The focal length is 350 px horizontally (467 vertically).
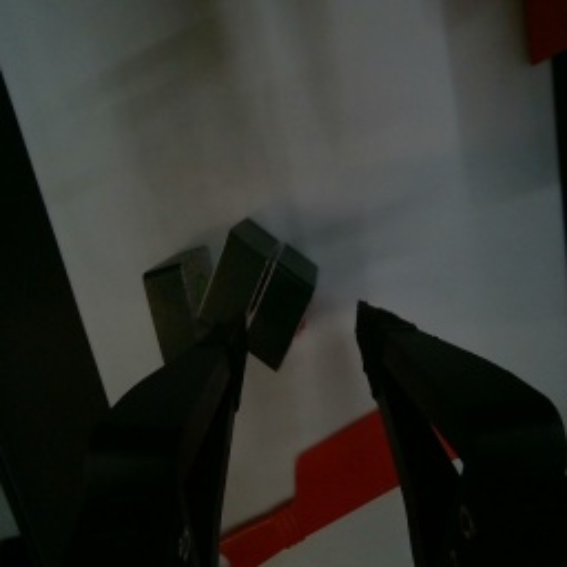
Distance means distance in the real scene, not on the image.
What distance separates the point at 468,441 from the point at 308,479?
0.157 m

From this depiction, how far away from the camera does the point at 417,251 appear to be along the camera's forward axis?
0.179 meters

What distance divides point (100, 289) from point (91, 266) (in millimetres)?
11

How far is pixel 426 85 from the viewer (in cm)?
16.3

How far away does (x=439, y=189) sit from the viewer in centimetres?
17.2

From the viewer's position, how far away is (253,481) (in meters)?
0.219

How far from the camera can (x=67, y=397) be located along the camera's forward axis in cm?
22.4

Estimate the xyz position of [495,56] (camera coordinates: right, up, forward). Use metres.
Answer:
(0.096, 0.079, 0.158)

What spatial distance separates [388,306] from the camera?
0.187 meters

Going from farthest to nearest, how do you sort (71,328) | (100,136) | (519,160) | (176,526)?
(71,328)
(100,136)
(519,160)
(176,526)

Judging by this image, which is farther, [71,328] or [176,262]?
[71,328]

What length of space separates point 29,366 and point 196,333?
13.8 cm

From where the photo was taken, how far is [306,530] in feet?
0.724

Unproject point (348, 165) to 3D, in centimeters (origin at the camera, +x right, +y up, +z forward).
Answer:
(3.2, 4.5, 17.4)

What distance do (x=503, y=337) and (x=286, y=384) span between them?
11.9cm

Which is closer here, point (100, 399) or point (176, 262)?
point (176, 262)

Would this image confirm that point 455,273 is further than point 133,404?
Yes

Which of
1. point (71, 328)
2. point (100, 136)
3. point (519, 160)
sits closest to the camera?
point (519, 160)

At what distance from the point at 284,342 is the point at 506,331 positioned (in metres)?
0.119

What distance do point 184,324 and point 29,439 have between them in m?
0.161

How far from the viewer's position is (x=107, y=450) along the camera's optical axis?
0.070 metres

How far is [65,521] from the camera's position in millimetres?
248

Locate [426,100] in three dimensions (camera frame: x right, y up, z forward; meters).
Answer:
(0.067, 0.066, 0.165)
